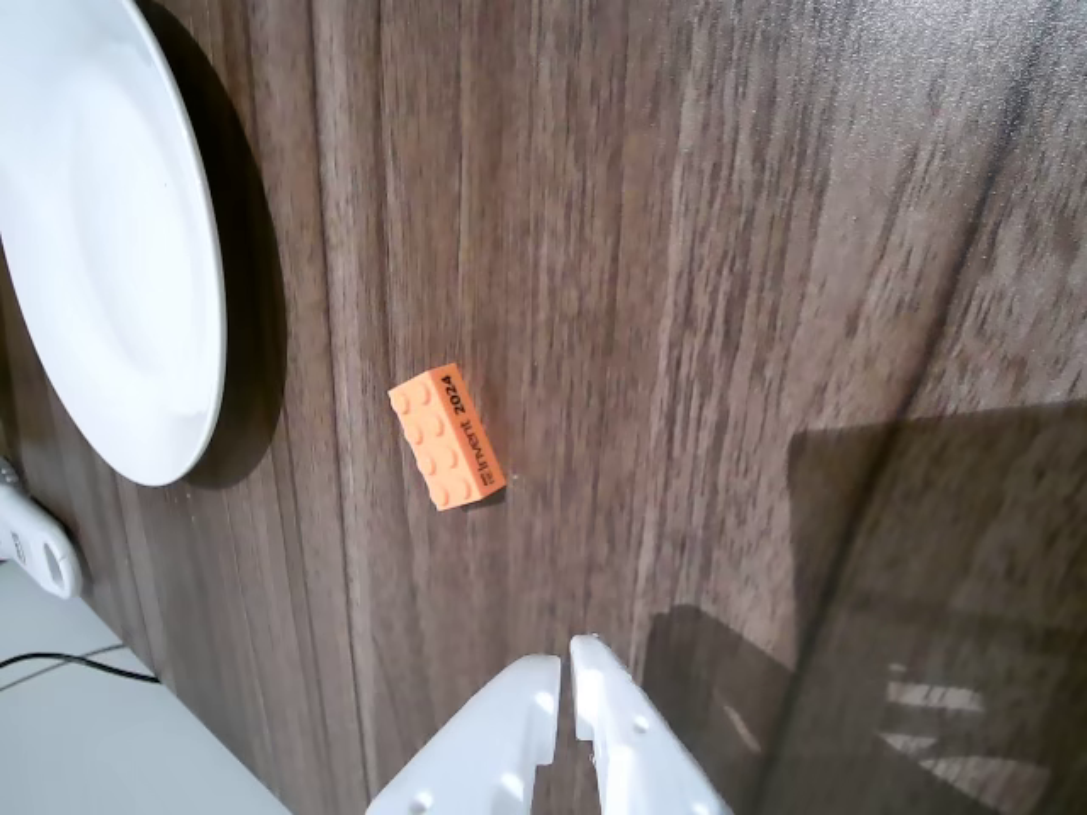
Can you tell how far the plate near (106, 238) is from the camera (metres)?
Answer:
0.248 m.
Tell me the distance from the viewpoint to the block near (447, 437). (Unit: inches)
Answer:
6.0 in.
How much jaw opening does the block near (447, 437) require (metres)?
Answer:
0.020 m.
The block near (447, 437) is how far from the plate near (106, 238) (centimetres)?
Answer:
19.8 cm.
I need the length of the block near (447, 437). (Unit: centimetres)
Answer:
3.6 cm.
